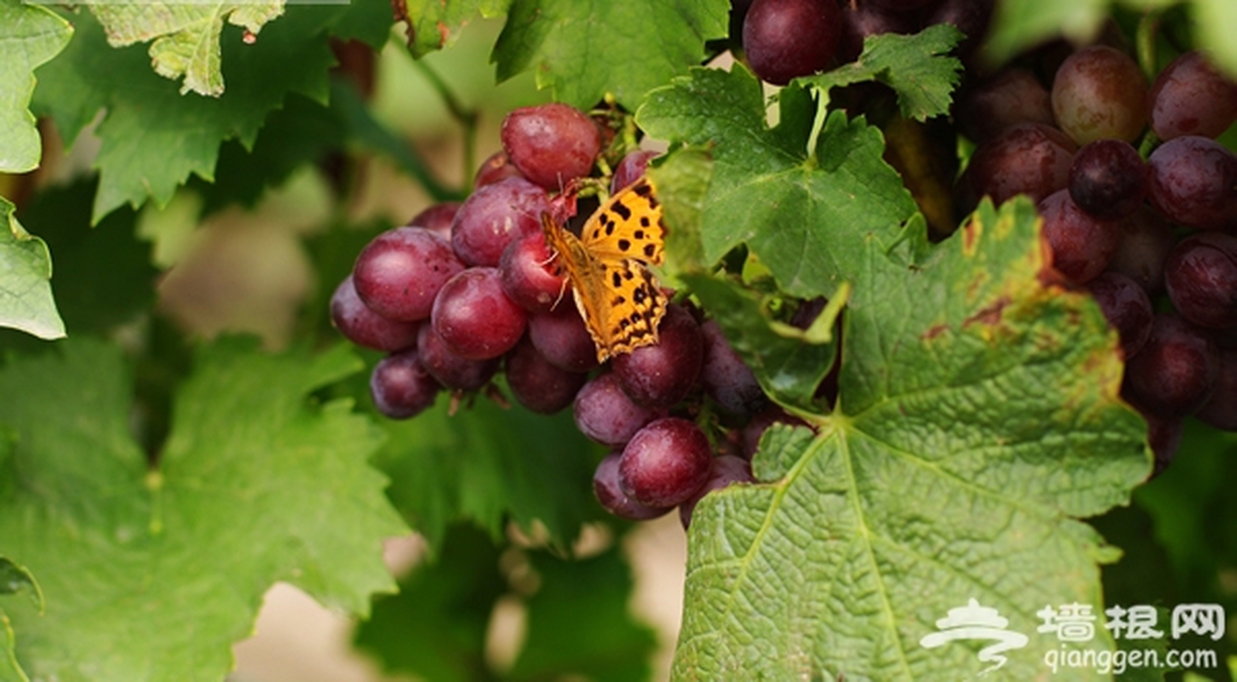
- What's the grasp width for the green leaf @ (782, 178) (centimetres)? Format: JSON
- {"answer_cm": 6.3}
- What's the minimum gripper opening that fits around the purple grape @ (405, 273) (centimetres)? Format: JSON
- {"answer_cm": 2.5}
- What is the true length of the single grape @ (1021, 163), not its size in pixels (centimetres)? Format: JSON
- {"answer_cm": 2.9}
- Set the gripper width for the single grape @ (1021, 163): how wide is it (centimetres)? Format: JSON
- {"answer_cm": 1.9}
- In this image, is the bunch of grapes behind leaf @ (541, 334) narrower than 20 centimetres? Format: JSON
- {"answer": true}
